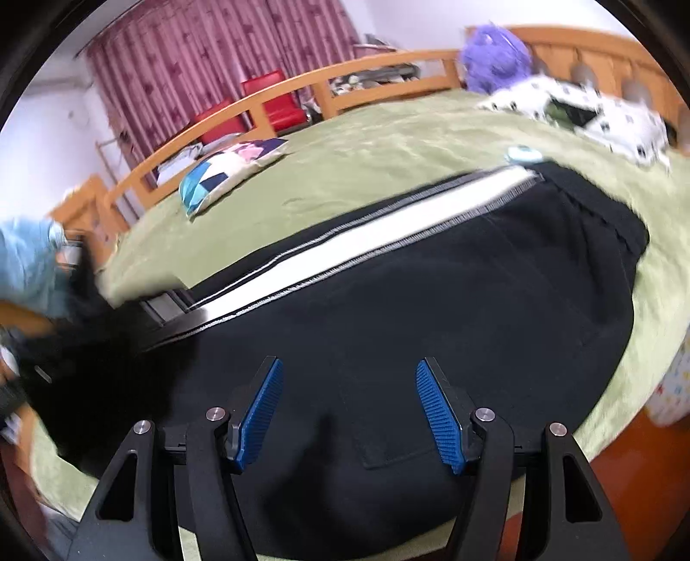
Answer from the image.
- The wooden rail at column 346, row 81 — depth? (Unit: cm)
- 148 centimetres.
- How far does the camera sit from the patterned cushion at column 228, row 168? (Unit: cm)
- 62 centimetres.
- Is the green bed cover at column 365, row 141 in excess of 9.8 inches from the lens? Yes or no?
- Yes.
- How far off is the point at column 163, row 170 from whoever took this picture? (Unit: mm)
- 1549 millimetres.
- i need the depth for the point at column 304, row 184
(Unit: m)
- 0.49 metres.
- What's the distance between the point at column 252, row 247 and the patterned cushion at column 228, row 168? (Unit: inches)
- 16 inches.
